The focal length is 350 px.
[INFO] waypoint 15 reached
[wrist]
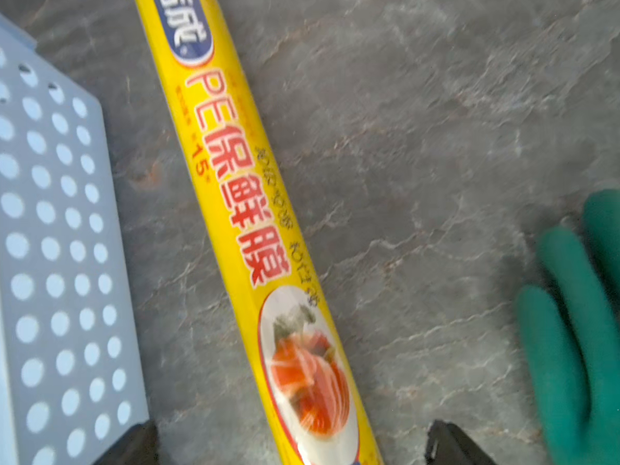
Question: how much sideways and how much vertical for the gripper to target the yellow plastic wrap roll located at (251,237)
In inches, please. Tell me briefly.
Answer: 0.6 inches to the left and 1.1 inches up.

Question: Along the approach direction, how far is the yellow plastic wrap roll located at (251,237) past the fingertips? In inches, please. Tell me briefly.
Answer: Estimated 2.7 inches.

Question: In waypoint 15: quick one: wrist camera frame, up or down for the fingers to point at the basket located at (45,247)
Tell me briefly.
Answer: Up in the wrist-cam view.

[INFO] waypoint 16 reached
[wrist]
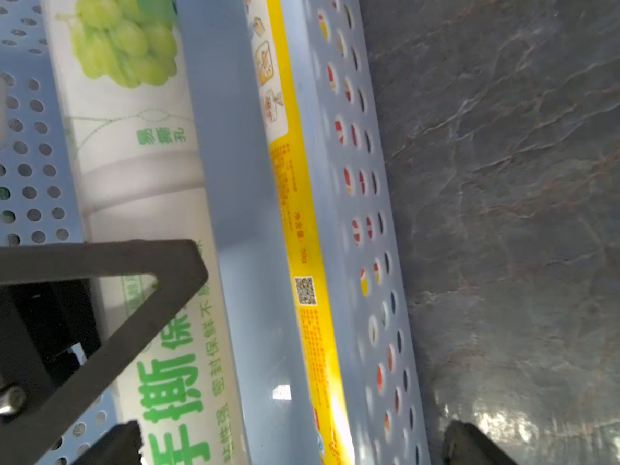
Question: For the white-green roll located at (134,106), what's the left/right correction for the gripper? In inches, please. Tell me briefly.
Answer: Probably 2.1 inches to the left.

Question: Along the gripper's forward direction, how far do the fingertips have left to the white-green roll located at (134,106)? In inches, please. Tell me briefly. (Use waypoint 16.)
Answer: That'd be 2.5 inches.

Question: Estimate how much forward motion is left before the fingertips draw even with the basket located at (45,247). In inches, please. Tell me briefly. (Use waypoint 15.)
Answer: 2.5 inches.

